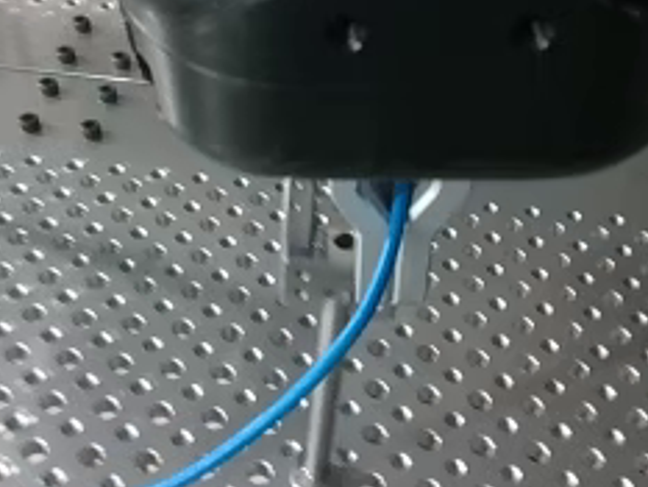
Operator: Please report the distance between the lens and the spot at column 515, row 338.
Robot: 350 mm
Operator: Please report the distance between the lens and the spot at column 109, row 254.
Robot: 366 mm
Operator: Please report the distance between the lens and the spot at column 646, row 240.
Robot: 398 mm
Operator: Please report the distance between the lens and the spot at column 438, row 407.
Robot: 324 mm
Operator: Please report the distance between the lens and the spot at column 568, row 443.
Robot: 317 mm
